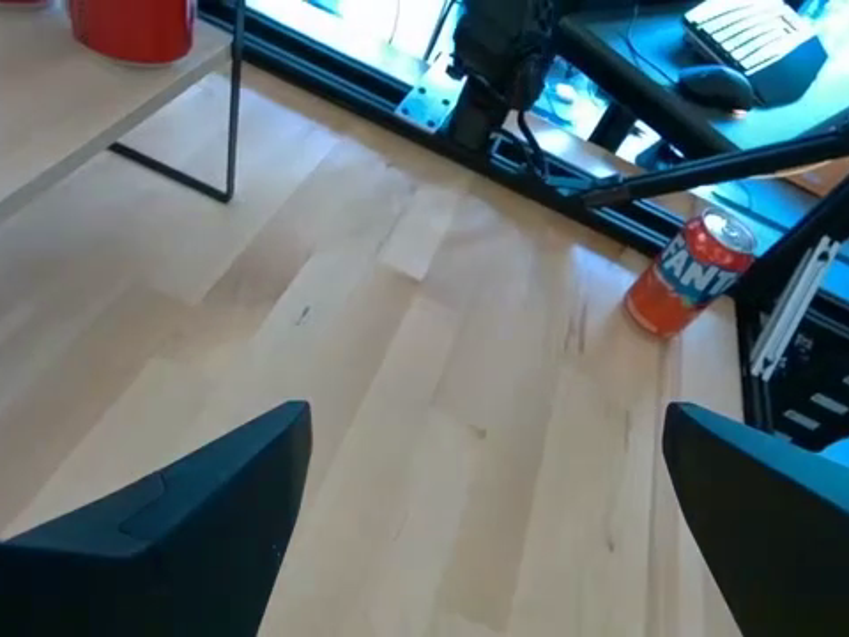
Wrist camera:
Prompt: how far left right up down to get on the red Coca-Cola can at pixel x=135, y=29
Round it.
Response: left by 17 centimetres / up by 10 centimetres

Prompt: What is the remaining forward travel for the fingers to reach the red Coca-Cola can at pixel x=135, y=29? Round it.
Response: approximately 25 centimetres

